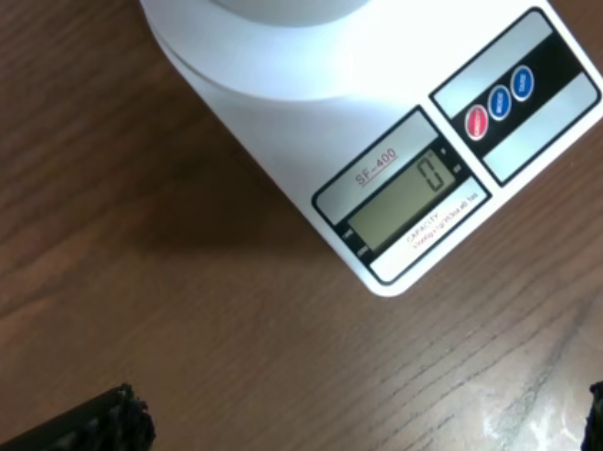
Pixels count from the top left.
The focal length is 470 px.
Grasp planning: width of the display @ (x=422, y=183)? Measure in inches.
About 0.8 inches across.
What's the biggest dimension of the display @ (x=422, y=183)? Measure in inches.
I'd say 2.1 inches.
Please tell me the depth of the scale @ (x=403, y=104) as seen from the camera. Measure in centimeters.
The camera is 21.3 centimeters from the scale @ (x=403, y=104).
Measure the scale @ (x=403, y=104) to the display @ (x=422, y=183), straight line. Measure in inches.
Looks like 1.5 inches.
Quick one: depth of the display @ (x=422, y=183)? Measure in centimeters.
I'd estimate 21.7 centimeters.
